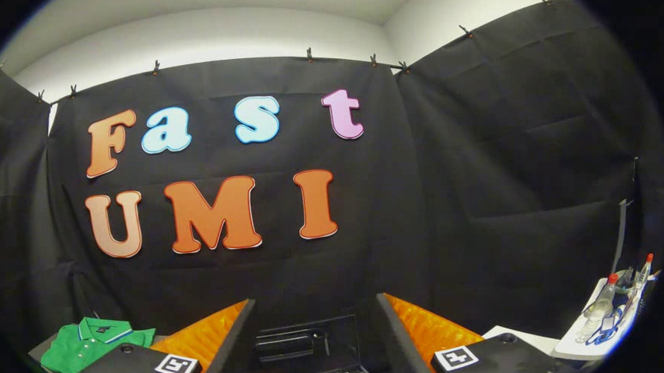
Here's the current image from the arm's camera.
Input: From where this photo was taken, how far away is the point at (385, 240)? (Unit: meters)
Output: Close to 1.089 m.
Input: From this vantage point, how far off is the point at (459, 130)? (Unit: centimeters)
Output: I'd say 108.1 cm.
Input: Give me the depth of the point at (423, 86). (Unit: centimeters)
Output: Roughly 129.8 cm from the viewpoint.
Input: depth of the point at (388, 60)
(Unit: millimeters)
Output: The depth is 1647 mm.
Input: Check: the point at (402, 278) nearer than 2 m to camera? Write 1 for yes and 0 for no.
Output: 1
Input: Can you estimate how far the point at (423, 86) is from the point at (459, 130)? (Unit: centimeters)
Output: Straight line: 42.9 cm.
